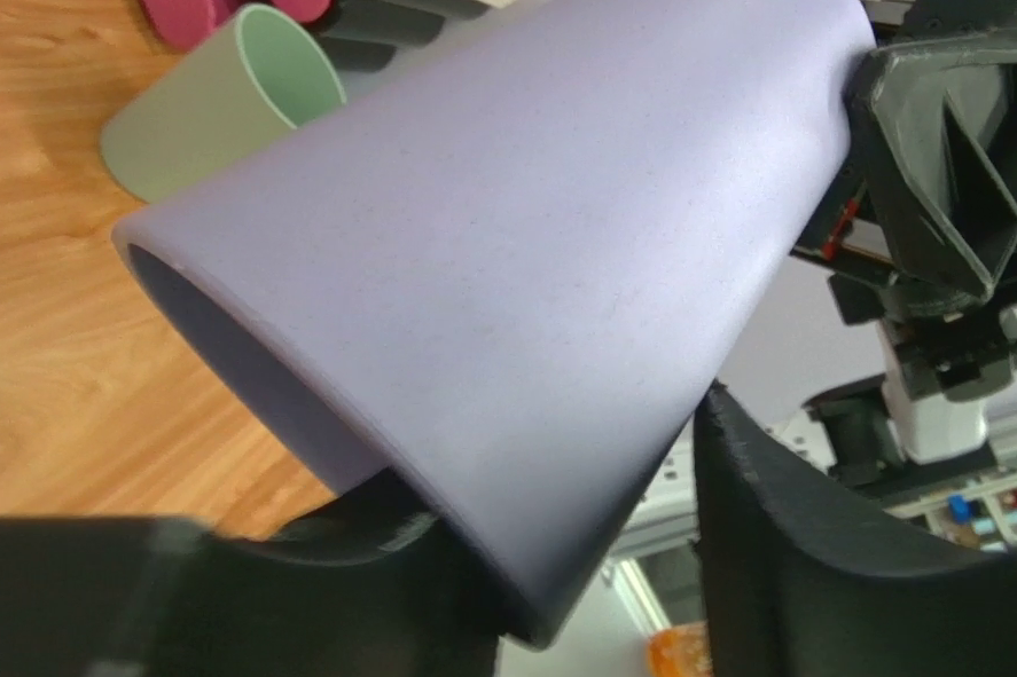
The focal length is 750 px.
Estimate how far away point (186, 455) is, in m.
0.426
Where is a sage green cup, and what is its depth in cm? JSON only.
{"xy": [250, 84], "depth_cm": 40.0}
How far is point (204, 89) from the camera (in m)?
0.410
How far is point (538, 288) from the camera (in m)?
0.093
